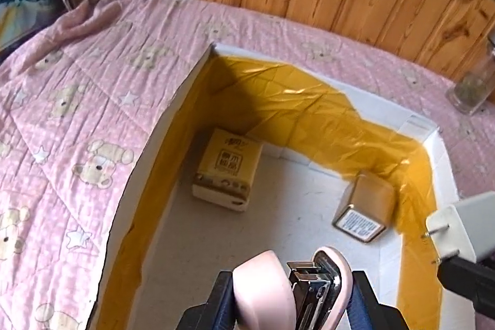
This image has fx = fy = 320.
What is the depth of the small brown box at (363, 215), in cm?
32.0
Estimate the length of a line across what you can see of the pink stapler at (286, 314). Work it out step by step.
Physical span ≈ 3.8 cm
Endpoints: (236, 318), (344, 311)
Span in pixels = √((344 − 236)² + (318 − 311)²) = 108 px
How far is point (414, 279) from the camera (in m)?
0.26
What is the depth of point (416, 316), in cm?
23.5
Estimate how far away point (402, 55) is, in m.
0.56
